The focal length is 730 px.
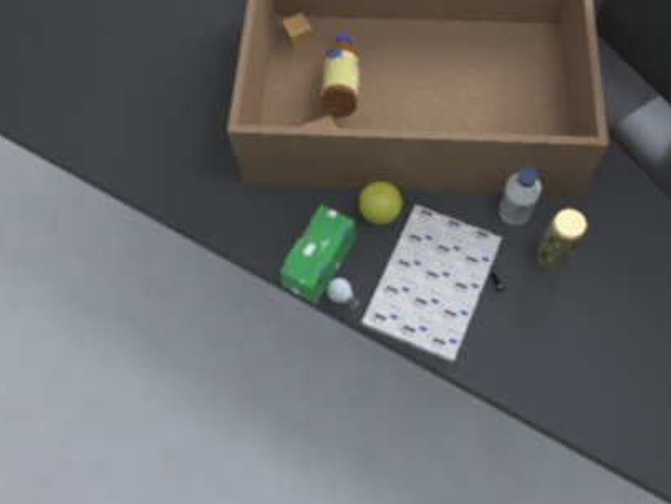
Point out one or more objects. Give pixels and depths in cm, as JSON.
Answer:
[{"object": "bottle", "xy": [521, 196], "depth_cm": 117.0}, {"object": "book", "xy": [433, 282], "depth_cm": 120.4}, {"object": "cube", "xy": [297, 32], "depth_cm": 138.9}]

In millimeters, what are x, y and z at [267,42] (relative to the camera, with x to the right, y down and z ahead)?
(-131, -405, 1396)

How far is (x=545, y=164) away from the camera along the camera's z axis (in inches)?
46.54

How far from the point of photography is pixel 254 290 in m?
2.153

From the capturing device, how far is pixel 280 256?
1255 millimetres

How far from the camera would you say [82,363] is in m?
2.095

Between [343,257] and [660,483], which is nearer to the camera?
[660,483]

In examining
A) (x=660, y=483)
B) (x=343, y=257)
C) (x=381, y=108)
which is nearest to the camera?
(x=660, y=483)

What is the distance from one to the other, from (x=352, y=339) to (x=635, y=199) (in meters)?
1.007

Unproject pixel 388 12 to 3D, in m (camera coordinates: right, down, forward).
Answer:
(0.106, -0.477, 1.429)

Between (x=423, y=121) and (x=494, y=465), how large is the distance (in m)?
1.020

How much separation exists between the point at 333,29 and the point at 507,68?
13.96 inches

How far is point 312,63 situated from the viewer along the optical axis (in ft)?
4.630

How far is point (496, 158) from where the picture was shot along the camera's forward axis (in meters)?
1.174

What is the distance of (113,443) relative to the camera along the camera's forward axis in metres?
2.001

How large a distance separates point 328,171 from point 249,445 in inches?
39.37

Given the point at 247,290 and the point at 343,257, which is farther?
the point at 247,290

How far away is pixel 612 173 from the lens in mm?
1284
